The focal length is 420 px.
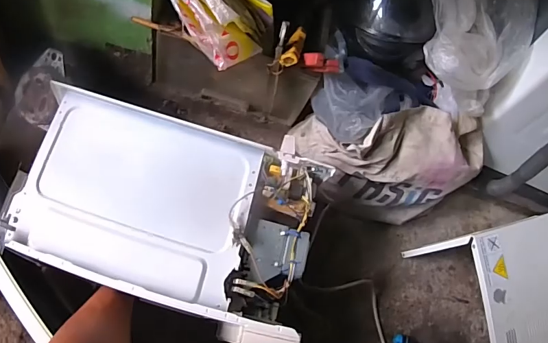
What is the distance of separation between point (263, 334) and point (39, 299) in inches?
16.18

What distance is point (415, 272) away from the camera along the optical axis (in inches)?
34.84

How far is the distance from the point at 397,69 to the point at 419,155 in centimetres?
17.8

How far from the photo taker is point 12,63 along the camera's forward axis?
2.566 ft

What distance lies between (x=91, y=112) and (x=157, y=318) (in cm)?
36.7

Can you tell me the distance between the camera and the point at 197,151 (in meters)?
0.605

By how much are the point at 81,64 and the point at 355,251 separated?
2.322 feet

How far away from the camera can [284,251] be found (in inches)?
24.03

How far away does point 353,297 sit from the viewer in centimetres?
81.3

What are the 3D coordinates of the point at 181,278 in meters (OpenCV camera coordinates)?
(-0.120, 0.142, 0.539)

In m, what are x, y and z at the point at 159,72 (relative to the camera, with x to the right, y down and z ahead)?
(-0.230, -0.199, 0.815)

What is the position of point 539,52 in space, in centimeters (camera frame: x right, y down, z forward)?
(46.5, -19.4, 60.5)

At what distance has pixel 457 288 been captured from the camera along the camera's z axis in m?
0.904

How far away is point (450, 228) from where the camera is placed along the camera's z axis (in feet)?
3.126

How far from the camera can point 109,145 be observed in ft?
1.874

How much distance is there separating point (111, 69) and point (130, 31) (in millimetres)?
153

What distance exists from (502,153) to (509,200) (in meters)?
0.309

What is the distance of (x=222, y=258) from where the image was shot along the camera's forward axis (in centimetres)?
56.5
